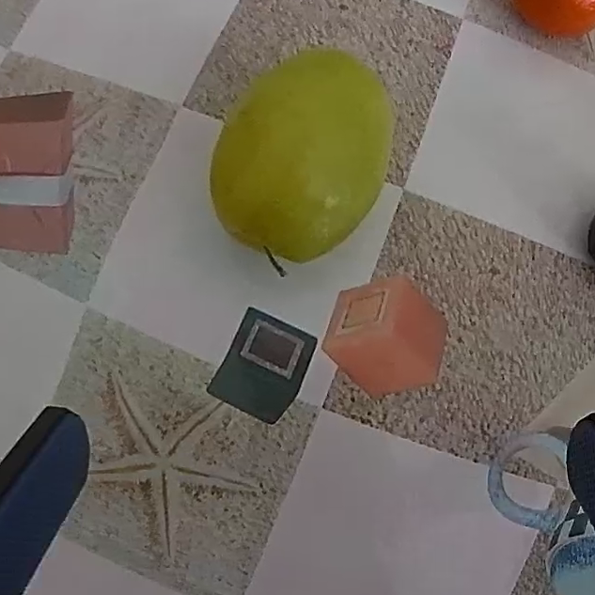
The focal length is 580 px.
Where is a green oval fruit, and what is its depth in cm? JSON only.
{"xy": [303, 157], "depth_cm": 12.0}
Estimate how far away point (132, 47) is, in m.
0.163
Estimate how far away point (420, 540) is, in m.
0.133
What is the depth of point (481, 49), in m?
0.167
